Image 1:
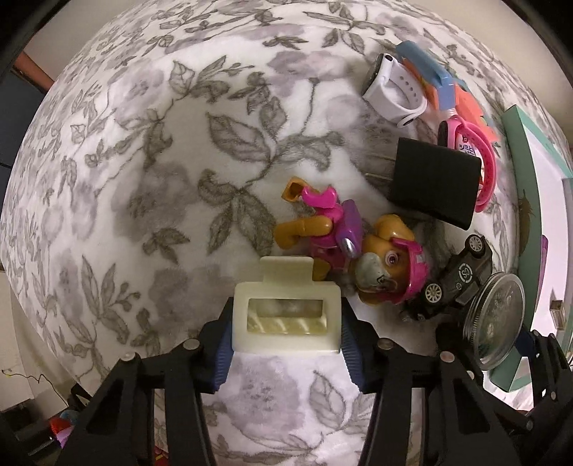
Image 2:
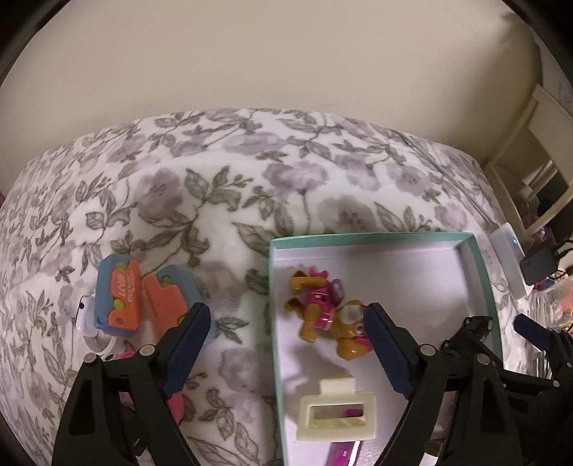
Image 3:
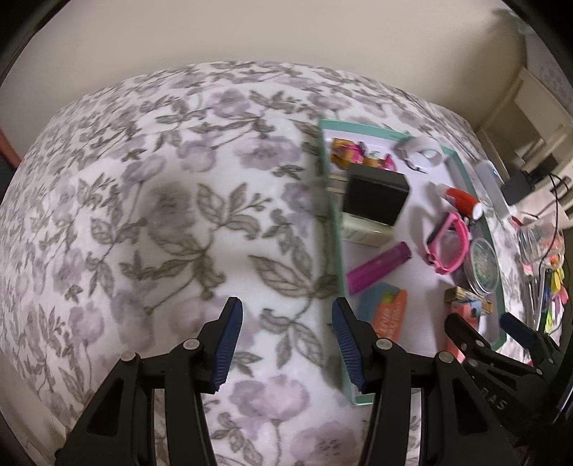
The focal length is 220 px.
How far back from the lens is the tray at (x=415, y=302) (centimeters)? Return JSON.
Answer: {"estimate_cm": 19.0}
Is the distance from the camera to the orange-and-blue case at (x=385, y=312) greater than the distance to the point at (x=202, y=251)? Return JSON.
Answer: {"estimate": false}
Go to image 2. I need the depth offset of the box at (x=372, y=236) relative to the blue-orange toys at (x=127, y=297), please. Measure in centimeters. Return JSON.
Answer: {"estimate_cm": 3.8}
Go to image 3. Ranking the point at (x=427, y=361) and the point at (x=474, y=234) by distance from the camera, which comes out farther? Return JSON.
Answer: {"estimate": "point at (x=474, y=234)"}
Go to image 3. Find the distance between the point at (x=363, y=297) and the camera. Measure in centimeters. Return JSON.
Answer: {"estimate_cm": 17.9}
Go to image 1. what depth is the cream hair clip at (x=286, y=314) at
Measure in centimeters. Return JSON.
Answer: {"estimate_cm": 9.9}
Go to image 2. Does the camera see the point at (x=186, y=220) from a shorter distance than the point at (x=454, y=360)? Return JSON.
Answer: {"estimate": false}
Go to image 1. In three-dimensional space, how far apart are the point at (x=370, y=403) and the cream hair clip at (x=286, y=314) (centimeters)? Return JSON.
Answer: {"estimate_cm": 10.0}
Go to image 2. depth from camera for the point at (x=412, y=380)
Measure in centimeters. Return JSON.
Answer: {"estimate_cm": 5.9}
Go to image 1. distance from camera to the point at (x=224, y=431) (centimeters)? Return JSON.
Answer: {"estimate_cm": 11.8}
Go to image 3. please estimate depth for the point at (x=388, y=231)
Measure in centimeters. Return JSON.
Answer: {"estimate_cm": 17.9}
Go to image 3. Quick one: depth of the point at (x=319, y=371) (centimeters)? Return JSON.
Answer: {"estimate_cm": 16.5}
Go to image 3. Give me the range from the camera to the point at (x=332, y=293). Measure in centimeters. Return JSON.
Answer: {"estimate_cm": 19.1}
